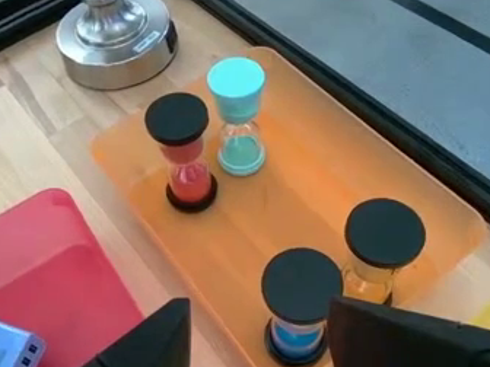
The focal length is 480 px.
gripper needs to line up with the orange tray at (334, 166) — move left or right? right
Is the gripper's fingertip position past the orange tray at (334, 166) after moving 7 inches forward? no
